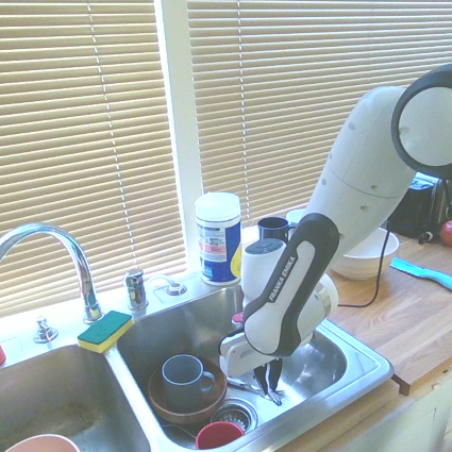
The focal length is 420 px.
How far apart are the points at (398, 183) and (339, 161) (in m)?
0.075
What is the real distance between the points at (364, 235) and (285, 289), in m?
0.130
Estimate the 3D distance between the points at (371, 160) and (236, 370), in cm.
48.2
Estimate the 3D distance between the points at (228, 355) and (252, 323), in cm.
16.4
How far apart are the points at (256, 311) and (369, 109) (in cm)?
32.3
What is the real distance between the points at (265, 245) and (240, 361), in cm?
22.8
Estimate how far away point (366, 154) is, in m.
0.496
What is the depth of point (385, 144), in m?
0.482
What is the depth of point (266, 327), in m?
0.620
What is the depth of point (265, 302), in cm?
61.7
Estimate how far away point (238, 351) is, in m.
0.776
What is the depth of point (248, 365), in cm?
80.0
